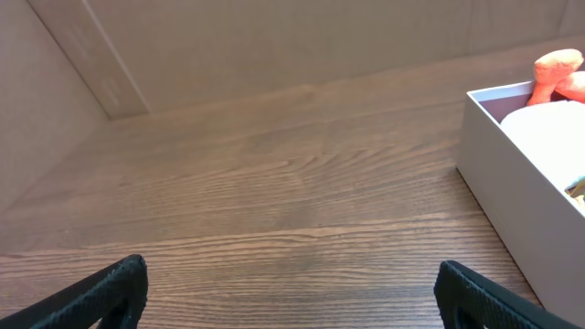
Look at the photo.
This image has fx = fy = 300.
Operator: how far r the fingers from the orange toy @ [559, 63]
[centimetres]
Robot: About 28.2 centimeters
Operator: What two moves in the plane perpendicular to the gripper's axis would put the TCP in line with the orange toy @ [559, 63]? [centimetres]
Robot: Right 21.4 centimeters and up 4.2 centimeters
